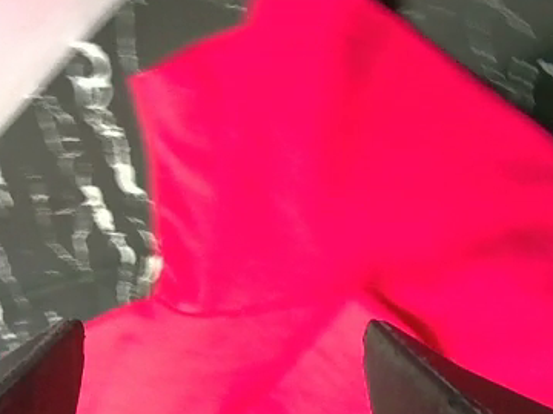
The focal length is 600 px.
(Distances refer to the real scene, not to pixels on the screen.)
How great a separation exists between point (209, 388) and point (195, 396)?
14 mm

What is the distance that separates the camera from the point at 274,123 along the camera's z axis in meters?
0.251

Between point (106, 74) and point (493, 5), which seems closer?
point (493, 5)

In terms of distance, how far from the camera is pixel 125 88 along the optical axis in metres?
0.314

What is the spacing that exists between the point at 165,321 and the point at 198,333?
0.021 m

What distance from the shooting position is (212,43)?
0.888 feet

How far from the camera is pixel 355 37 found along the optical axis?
0.224 meters

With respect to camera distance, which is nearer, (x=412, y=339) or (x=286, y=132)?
(x=412, y=339)

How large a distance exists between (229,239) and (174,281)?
4.5 centimetres

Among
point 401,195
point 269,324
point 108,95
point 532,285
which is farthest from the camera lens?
point 108,95

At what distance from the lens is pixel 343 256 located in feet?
0.810

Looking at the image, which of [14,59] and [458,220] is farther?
[14,59]

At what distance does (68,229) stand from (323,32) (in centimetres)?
21.7

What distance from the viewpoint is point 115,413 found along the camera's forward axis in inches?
14.39

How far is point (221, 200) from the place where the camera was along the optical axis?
0.277 metres

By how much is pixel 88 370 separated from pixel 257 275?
16.8 centimetres

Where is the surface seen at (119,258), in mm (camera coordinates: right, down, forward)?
(-92, 30, 343)

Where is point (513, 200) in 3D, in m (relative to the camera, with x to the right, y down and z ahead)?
(0.078, -0.002, 0.205)

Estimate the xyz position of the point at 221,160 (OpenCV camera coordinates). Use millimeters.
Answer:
(-25, -21, 271)

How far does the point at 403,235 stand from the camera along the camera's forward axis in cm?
23.0

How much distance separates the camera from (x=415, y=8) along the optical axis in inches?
8.70

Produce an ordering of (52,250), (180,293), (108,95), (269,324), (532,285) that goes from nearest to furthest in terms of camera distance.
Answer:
1. (532,285)
2. (269,324)
3. (180,293)
4. (108,95)
5. (52,250)

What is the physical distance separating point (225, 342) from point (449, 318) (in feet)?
0.391
